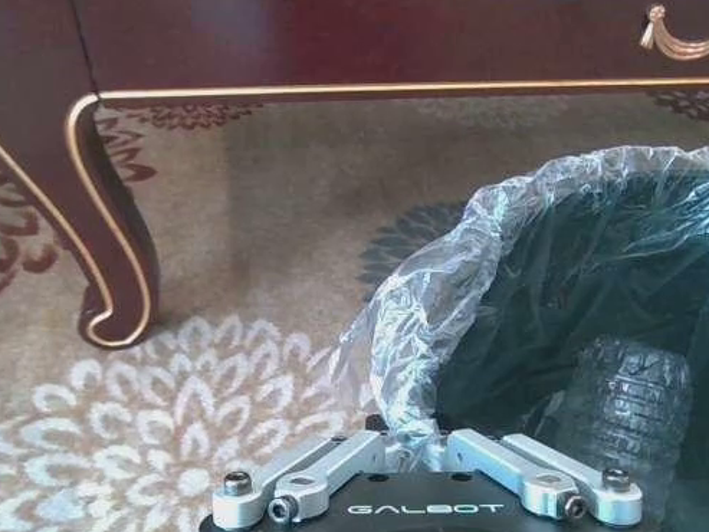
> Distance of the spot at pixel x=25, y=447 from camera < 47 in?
Yes
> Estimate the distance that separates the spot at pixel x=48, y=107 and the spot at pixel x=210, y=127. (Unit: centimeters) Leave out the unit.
62.7
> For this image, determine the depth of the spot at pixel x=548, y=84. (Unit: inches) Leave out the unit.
22.1
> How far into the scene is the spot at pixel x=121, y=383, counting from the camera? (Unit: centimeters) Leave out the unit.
64.9
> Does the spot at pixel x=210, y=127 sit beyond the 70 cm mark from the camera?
Yes
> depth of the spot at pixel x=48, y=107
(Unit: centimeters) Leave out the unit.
48.6
